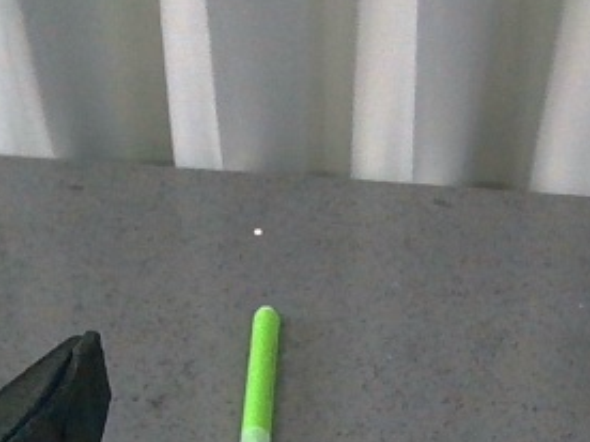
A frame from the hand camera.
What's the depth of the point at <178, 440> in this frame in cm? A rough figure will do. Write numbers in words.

forty-six centimetres

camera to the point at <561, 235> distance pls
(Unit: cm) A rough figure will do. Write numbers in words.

sixty-two centimetres

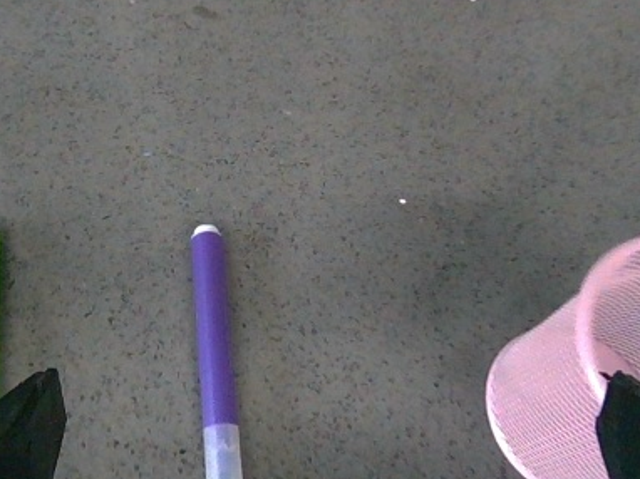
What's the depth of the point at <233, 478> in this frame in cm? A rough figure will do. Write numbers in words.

twenty-seven centimetres

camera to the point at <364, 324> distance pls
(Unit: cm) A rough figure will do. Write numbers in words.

thirty-three centimetres

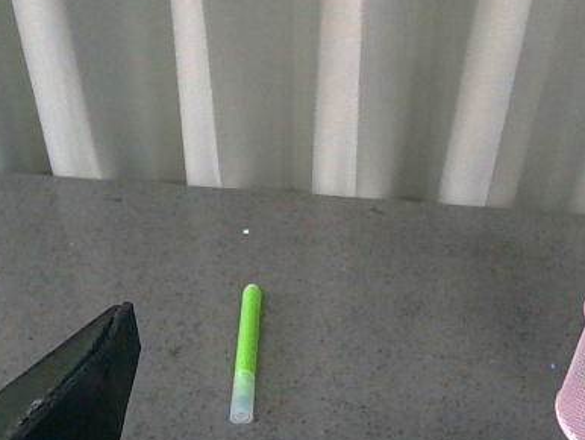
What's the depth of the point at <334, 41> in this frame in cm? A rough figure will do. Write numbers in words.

fifty-eight centimetres

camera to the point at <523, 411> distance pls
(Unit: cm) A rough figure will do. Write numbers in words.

forty-three centimetres

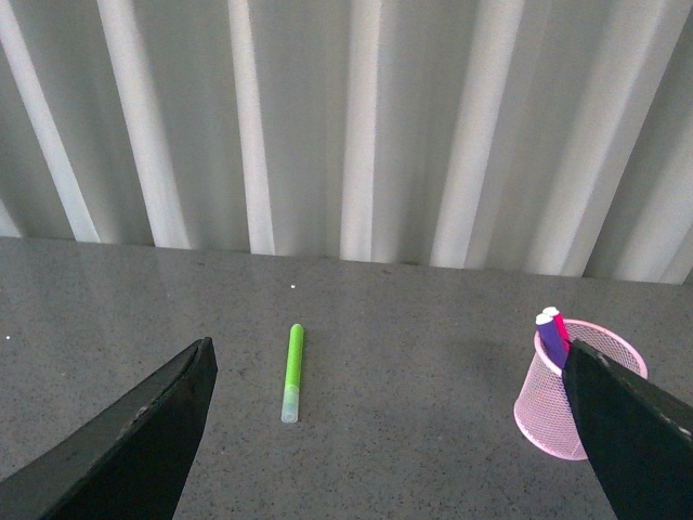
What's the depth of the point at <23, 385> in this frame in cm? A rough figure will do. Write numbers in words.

forty-four centimetres

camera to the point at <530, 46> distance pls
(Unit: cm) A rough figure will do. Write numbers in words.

fifty-one centimetres

